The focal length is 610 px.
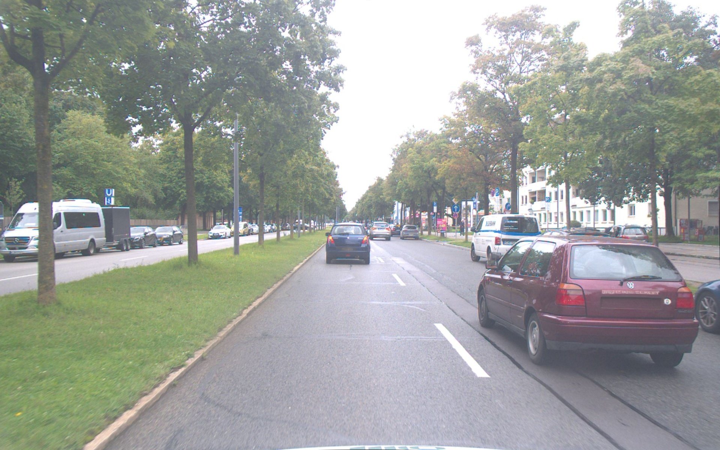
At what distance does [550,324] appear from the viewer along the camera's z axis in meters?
6.53

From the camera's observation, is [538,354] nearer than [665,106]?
Yes

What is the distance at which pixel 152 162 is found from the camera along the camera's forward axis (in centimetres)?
7946

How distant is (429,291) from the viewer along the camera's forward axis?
13913mm

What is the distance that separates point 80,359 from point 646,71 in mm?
13521

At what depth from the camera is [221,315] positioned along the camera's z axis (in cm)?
858

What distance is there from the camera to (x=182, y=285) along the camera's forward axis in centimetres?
1252

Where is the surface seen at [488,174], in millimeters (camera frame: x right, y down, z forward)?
(7406, -2709, 36462)

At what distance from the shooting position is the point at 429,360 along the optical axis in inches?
269

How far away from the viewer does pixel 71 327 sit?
24.0 ft

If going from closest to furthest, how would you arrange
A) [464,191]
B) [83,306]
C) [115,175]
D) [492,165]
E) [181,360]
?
[181,360] < [83,306] < [492,165] < [464,191] < [115,175]

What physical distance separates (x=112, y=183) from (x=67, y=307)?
218 ft

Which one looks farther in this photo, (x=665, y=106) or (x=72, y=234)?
(x=72, y=234)

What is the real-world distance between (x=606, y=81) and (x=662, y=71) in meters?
2.98

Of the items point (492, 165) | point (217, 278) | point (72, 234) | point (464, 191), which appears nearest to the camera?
point (217, 278)

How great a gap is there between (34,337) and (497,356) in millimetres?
5312

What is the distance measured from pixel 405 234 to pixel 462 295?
155ft

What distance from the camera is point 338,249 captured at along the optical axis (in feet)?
71.7

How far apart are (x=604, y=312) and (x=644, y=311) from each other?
357 millimetres

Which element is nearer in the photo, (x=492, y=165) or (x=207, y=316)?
(x=207, y=316)

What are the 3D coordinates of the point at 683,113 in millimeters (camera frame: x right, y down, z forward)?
(8525, -2769, 16277)

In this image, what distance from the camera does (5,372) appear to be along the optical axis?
17.4ft

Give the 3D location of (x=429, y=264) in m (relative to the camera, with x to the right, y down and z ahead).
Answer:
(2.42, 1.59, 23.20)
